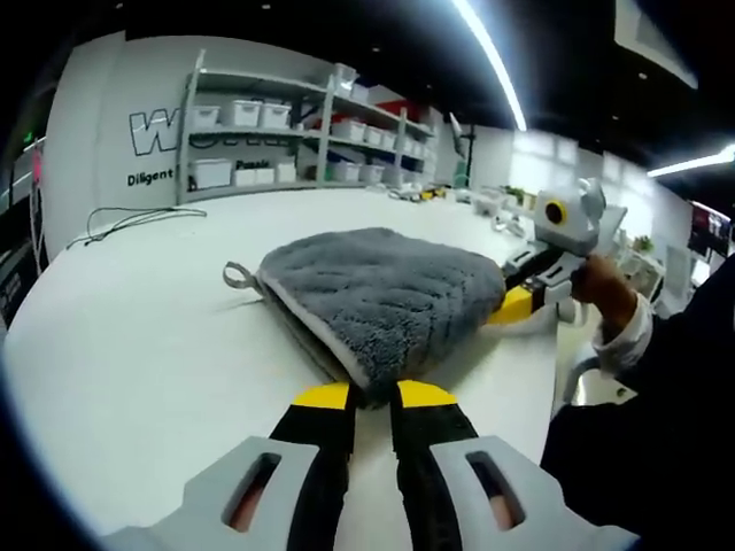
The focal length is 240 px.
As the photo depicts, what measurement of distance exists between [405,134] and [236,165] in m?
3.154

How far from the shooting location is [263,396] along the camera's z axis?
0.132 metres

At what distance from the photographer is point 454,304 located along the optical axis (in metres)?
0.150

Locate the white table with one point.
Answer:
(149, 344)

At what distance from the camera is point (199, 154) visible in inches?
73.94

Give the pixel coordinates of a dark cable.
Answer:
(121,218)

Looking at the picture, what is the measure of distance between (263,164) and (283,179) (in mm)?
410

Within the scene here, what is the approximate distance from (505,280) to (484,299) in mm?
90

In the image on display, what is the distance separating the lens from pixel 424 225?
661mm

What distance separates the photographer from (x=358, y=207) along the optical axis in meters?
0.836

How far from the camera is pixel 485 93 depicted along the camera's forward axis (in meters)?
3.201

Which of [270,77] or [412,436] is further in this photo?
[270,77]

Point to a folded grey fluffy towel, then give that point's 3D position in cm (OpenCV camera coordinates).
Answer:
[379,293], at (0.5, 1.1, 14.9)

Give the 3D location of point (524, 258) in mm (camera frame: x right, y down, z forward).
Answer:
(169, -18, 233)

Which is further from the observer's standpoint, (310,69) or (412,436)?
(310,69)

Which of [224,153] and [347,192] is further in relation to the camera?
[224,153]

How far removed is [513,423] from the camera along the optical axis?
0.123 meters

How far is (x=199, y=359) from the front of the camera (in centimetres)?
14.5

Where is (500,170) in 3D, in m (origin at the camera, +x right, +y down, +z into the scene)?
(3.148, -2.556, 4.993)

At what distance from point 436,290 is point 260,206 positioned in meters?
0.766
